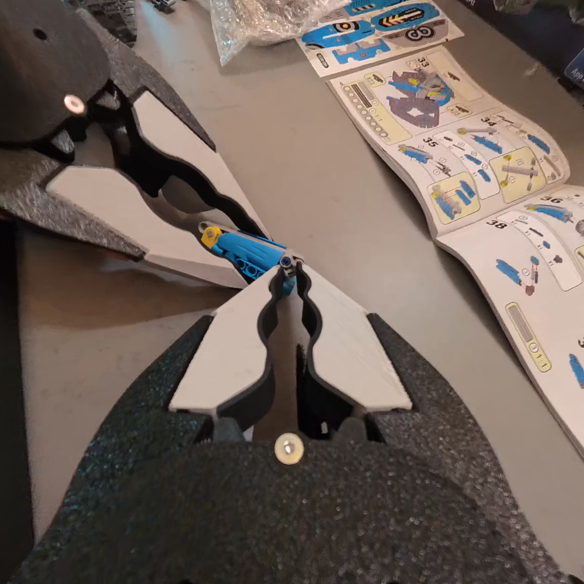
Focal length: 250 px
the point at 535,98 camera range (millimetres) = 233
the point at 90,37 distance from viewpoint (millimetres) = 105
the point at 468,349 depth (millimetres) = 164
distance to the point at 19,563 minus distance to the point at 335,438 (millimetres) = 63
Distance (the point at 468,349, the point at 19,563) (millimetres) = 273
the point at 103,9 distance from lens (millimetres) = 213
